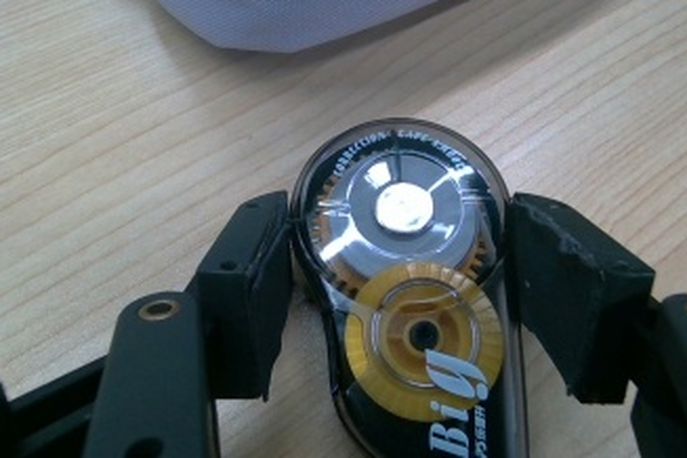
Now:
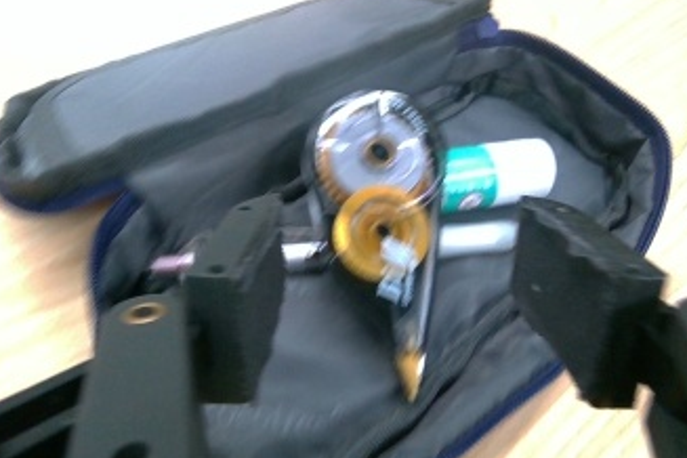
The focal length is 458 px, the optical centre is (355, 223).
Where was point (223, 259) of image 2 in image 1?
on the gripper
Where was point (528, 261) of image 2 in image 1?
on the gripper
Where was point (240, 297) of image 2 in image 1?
on the gripper
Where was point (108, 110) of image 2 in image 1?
out of view
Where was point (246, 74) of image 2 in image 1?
out of view
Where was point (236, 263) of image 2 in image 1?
on the gripper
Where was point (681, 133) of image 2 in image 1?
out of view
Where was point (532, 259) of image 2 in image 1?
on the gripper
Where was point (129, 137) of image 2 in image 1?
out of view
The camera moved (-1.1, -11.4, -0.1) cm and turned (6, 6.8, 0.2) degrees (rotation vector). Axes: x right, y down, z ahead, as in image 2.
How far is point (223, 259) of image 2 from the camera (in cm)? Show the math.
Match in image 1: it moves with the camera, so can't triangulate
Depth by eye ≈ 7.7 cm
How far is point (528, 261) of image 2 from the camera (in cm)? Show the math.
Match in image 1: it moves with the camera, so can't triangulate
Depth by eye ≈ 9.4 cm
